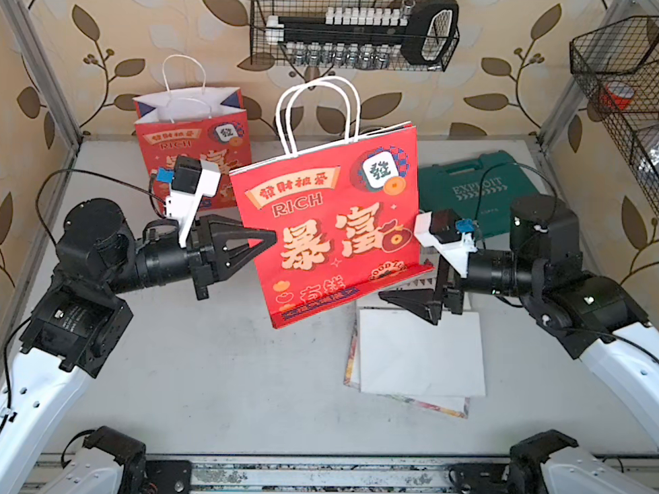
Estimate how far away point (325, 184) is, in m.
0.56
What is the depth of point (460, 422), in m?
0.82
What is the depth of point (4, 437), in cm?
42.8
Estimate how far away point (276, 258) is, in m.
0.59
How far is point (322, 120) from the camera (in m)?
1.23
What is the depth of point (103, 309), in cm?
50.1
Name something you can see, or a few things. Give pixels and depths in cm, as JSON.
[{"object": "floral painted paper bag", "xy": [456, 406], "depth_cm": 83.0}, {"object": "black socket set holder", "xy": [427, 32], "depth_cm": 85.3}]
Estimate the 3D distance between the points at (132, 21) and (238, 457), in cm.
83.5
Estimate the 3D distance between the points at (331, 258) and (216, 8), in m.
0.62
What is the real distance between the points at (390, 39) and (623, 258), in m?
0.66
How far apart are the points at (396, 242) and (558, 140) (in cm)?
84.1
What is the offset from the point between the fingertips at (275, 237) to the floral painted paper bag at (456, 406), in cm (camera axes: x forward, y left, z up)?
25.3, -30.1, -30.8
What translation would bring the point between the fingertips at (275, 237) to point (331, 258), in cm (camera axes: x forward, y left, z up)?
3.8, -6.9, -3.0
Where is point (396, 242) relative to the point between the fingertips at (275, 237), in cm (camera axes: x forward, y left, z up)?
4.5, -15.1, -1.1
